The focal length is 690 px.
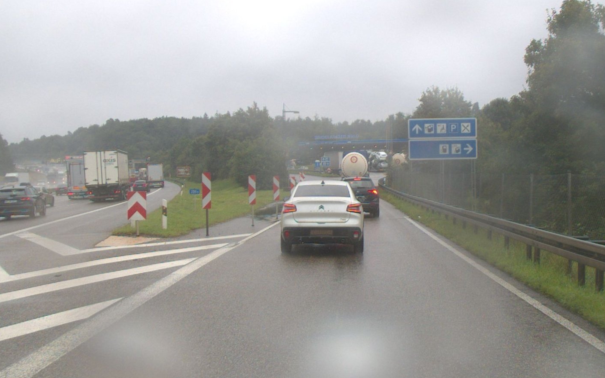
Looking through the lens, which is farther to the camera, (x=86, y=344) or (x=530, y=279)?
(x=530, y=279)

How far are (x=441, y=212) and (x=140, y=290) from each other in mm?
19432

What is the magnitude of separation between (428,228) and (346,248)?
9.01 meters

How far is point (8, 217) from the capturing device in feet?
100

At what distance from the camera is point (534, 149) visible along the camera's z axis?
19.7 meters

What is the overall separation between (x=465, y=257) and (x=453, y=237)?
516cm

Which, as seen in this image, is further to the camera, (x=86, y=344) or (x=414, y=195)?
(x=414, y=195)

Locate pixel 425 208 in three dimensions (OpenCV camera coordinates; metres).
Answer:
(5.80, 0.88, 32.38)

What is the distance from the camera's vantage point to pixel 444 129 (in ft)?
148

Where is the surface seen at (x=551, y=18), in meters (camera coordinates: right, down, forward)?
(7.48, -4.88, 20.40)

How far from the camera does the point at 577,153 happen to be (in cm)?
1898

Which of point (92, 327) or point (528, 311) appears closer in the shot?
point (92, 327)

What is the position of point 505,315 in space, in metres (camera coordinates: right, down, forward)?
(2.33, 1.39, 7.86)

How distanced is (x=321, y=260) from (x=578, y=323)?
6556 mm

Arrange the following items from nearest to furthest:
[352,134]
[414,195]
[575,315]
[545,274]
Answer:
1. [575,315]
2. [545,274]
3. [414,195]
4. [352,134]

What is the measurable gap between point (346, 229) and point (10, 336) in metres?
7.81

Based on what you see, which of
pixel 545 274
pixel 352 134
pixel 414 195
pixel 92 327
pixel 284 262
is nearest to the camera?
pixel 92 327

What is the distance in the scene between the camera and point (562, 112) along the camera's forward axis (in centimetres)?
1963

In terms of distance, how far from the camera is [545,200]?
1855cm

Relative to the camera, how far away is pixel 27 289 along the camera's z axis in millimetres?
10198

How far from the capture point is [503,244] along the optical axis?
1577cm

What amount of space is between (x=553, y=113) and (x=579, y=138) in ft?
15.1

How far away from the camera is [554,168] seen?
18679mm
